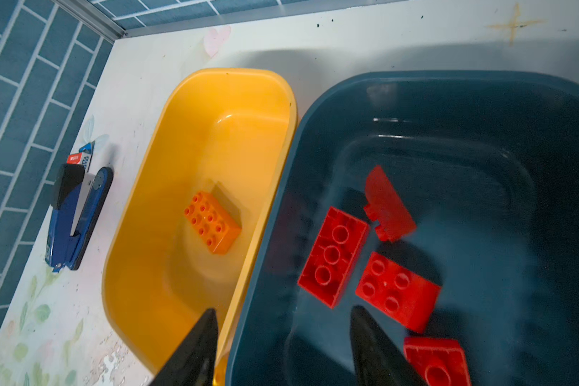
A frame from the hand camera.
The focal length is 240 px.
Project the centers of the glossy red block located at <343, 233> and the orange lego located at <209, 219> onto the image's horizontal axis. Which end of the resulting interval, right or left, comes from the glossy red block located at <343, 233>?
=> Right
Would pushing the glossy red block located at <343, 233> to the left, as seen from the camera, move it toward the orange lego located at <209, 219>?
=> Yes
